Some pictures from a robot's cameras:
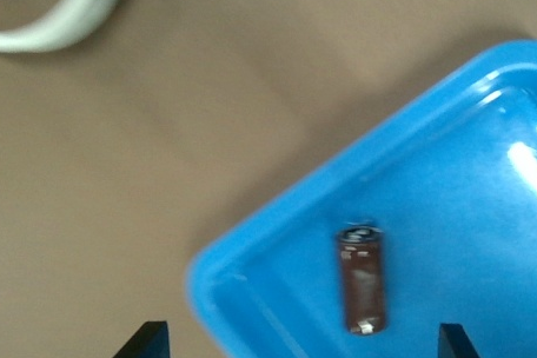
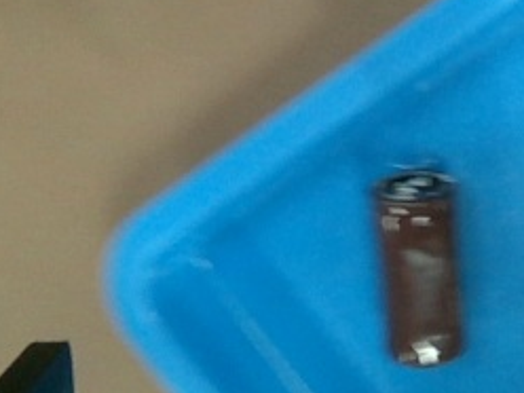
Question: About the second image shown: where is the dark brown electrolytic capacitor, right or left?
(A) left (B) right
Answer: (B)

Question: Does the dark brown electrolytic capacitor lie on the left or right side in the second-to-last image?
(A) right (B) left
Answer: (A)

